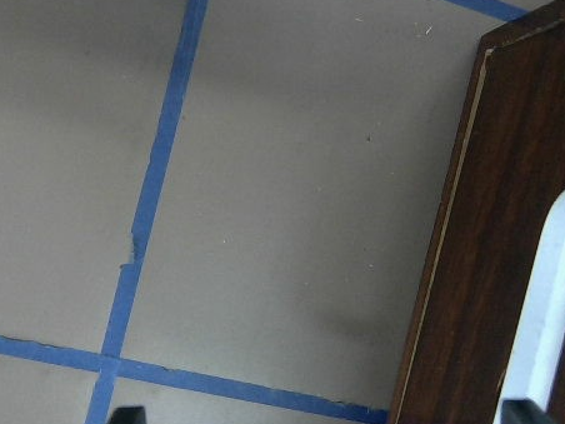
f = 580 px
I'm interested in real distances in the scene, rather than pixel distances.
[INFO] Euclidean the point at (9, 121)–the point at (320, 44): 17 centimeters
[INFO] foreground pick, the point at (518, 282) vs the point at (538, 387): the point at (538, 387)
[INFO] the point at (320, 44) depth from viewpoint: 31 centimeters
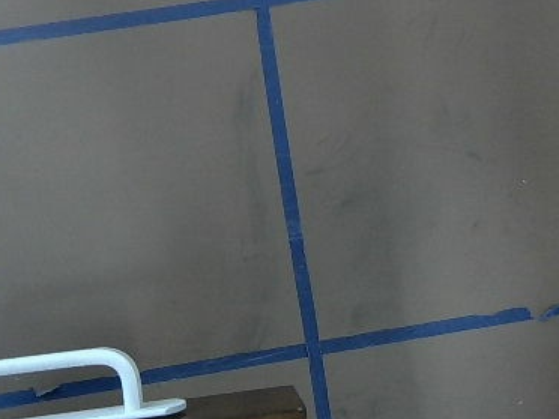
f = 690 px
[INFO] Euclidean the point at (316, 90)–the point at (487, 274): 17 centimeters
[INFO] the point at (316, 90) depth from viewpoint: 47 centimeters
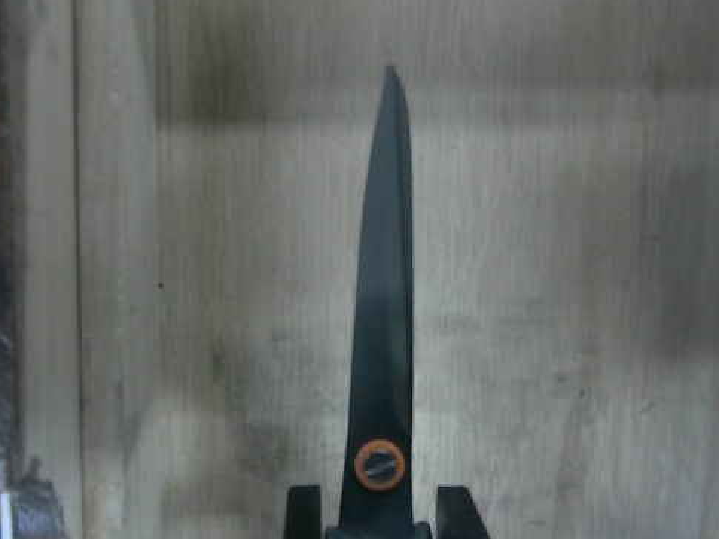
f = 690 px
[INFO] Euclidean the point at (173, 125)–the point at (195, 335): 6 centimeters
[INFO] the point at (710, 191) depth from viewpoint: 20 centimeters
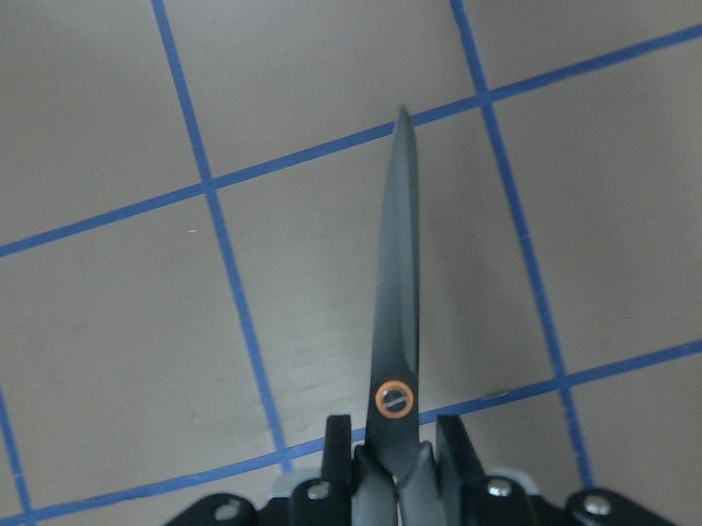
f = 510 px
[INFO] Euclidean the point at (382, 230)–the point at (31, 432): 46 centimeters
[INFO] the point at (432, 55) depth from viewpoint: 42 centimeters
